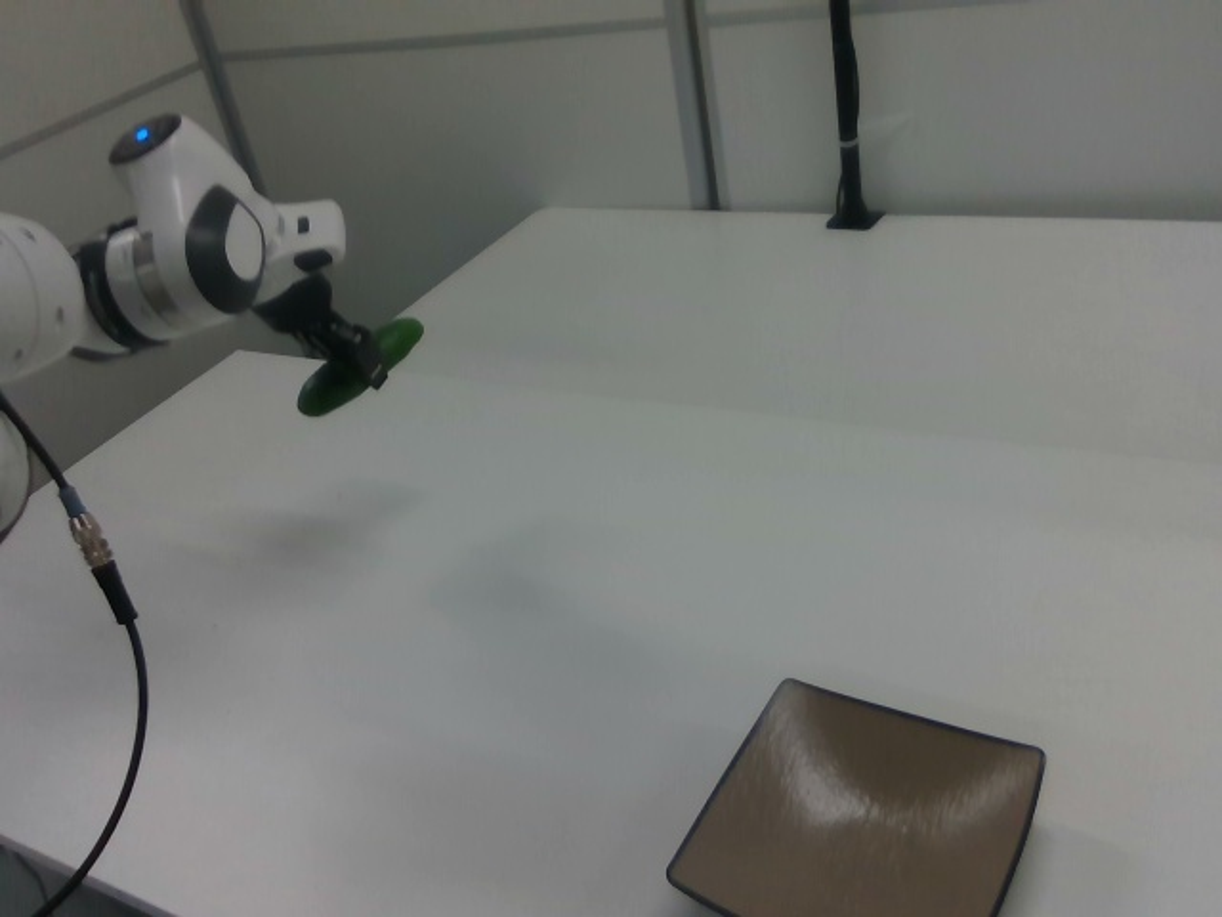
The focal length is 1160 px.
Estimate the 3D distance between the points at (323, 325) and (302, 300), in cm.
3.8
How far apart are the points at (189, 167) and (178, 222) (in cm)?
5.5
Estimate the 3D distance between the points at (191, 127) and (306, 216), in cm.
13.5
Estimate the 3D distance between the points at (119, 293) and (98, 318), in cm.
3.1
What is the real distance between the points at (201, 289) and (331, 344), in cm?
24.2
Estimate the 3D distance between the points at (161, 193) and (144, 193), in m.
0.015
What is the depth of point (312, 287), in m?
1.106
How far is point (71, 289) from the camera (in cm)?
74.6
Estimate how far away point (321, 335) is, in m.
1.154
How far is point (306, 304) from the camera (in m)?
1.107
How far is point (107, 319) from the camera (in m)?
0.951
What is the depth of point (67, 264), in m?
0.749
